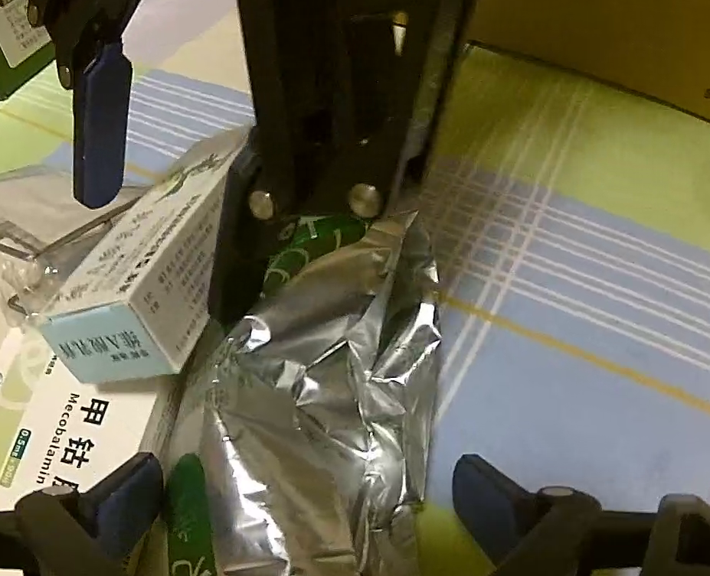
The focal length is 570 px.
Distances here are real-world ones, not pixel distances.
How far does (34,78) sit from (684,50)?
0.411 metres

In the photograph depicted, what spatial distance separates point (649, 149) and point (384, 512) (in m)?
0.220

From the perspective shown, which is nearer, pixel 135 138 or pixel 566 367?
pixel 566 367

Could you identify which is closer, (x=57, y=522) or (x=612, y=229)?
(x=57, y=522)

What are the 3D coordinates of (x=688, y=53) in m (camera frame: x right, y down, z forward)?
(0.175, -0.124, 0.244)

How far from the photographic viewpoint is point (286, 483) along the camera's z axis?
0.421 feet

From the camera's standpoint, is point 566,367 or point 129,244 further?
point 566,367

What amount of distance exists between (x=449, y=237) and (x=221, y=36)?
0.224m

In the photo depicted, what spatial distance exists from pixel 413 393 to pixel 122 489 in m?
0.087

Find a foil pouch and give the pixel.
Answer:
(314, 417)

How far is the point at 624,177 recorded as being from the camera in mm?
242

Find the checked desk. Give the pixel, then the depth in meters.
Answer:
(621, 264), 0.212 meters

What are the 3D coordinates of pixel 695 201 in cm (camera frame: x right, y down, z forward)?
(15.9, -4.2, 23.0)

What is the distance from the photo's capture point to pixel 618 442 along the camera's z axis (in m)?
0.168

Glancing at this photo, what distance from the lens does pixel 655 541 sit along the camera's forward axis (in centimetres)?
7.4

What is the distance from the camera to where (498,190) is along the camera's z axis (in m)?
0.241

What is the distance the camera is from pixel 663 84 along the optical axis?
26.7 centimetres

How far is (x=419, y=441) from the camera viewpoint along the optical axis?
16.5 centimetres

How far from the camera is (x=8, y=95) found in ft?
1.089
